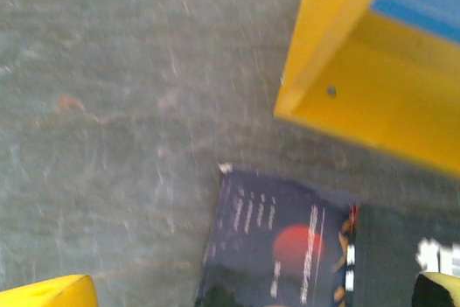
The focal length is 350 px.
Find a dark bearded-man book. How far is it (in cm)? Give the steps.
Location: (273, 299)
Edge pixels: (202, 268), (350, 299)
Size in pixels = sqrt((350 - 202)^2 + (299 - 268)^2) = 151 px
True size: about 10.5 cm
Distance from the camera = focal length * true size / size in pixels = 350 * 10.5 / 151 = 24.3 cm
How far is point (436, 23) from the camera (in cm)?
17.3
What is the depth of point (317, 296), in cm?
24.0
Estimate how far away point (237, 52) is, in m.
0.309
